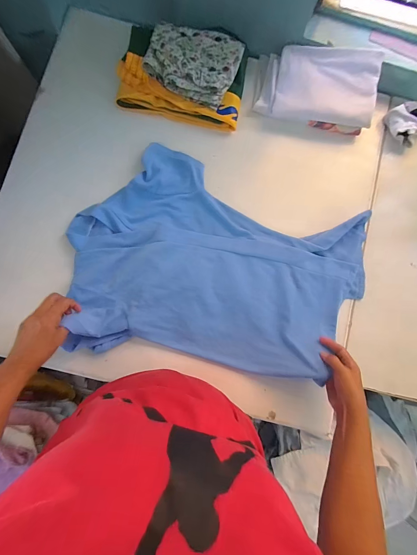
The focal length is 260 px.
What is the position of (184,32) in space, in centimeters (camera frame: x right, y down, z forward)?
(-5.1, -52.6, 56.2)

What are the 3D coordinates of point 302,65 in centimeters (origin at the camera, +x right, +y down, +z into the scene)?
(20.8, -46.9, 57.9)

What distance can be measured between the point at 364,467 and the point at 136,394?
0.34 m

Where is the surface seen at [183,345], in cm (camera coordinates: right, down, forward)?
(-5.1, 13.9, 53.5)

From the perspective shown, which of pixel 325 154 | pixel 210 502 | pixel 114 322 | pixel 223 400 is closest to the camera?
pixel 210 502

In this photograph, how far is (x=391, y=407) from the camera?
0.68 m

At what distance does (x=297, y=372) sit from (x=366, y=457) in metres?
0.15

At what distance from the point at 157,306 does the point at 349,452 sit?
1.279 ft

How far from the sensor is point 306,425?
1.659 feet

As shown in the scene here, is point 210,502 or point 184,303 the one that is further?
point 184,303

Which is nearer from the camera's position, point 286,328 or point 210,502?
point 210,502

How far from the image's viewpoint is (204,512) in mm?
205

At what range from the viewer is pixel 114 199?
559 mm

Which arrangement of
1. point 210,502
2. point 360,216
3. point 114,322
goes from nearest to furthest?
point 210,502 < point 114,322 < point 360,216

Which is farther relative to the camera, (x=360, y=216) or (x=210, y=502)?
(x=360, y=216)

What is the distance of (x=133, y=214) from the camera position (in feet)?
1.80

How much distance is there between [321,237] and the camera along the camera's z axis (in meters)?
0.55

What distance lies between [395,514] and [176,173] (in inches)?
36.24

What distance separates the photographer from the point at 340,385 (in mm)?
443

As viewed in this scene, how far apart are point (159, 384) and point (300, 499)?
486 millimetres

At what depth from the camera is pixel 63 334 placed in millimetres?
430

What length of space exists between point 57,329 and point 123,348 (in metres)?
0.16

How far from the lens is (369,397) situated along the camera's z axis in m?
0.65
